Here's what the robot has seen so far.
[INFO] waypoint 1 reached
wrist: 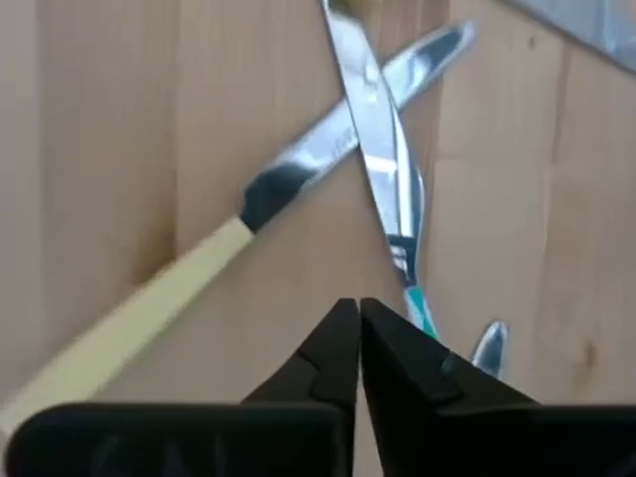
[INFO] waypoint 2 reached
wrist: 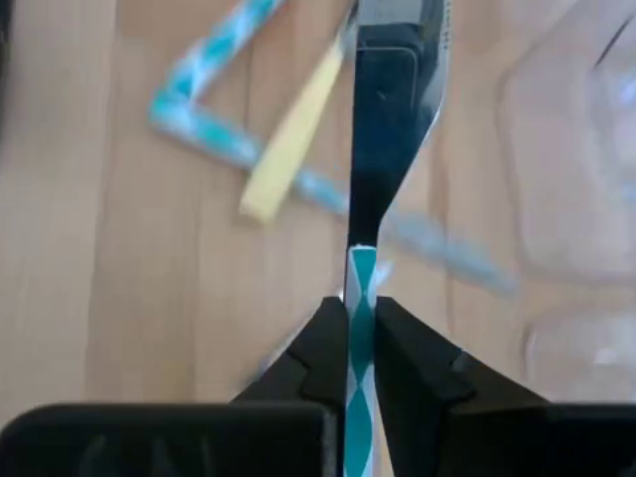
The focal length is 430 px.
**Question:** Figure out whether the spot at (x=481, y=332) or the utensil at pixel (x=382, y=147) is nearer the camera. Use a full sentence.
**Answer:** From the camera's viewpoint, the closer of the utensil at pixel (x=382, y=147) and the spot at (x=481, y=332) is the utensil at pixel (x=382, y=147).

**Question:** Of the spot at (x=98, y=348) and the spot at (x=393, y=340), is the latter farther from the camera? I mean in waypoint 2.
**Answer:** Nope

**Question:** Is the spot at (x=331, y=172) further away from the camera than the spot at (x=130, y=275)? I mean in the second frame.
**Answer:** Yep

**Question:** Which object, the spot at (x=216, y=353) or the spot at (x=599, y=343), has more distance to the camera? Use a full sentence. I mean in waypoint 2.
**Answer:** Of the spot at (x=216, y=353) and the spot at (x=599, y=343), the one sitting further away is the spot at (x=599, y=343).

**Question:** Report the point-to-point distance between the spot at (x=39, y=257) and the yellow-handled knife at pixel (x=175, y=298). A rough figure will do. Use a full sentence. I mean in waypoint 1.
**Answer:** Measured point to point, the spot at (x=39, y=257) and the yellow-handled knife at pixel (x=175, y=298) are 5 cm apart.

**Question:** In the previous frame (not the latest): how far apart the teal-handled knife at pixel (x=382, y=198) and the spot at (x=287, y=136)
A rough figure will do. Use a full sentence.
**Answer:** The spot at (x=287, y=136) lies at a distance from the teal-handled knife at pixel (x=382, y=198) of about 4 cm.

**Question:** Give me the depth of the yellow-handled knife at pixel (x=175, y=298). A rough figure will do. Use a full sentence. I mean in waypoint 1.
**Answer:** The depth of the yellow-handled knife at pixel (x=175, y=298) is 16 cm.

